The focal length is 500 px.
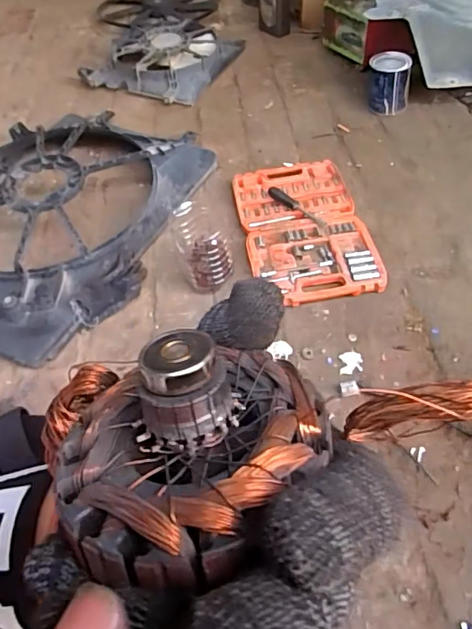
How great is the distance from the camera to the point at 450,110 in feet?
4.085

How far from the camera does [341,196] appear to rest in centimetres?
106.8

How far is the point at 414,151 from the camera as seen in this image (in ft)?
3.799

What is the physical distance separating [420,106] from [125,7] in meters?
1.222

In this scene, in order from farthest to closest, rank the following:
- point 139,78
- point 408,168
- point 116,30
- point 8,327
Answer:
point 116,30 > point 139,78 > point 408,168 > point 8,327

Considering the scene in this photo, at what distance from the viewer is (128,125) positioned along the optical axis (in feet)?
4.301

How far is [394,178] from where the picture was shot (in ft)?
3.693

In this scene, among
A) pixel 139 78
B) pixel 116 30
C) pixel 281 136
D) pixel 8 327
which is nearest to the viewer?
pixel 8 327

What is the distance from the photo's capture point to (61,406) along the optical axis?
0.190 m

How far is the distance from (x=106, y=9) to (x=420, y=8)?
4.054ft

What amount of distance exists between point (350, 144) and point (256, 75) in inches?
16.77

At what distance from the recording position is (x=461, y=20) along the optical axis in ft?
3.660

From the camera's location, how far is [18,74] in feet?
5.236

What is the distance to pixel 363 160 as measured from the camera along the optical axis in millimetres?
1165

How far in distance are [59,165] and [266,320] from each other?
1058mm

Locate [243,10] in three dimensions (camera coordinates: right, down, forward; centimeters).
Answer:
(2.6, -112.5, 170.4)

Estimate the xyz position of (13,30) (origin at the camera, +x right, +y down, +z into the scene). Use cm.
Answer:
(-83.4, -106.6, 177.9)

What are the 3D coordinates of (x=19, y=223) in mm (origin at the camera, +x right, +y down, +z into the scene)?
(-482, -211, 1135)

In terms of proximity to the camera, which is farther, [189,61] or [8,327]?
[189,61]

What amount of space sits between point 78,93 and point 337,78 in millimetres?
766

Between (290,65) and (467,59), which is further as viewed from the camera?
(290,65)

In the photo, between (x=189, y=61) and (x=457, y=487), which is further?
(x=189, y=61)

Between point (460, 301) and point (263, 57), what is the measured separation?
1.013 m
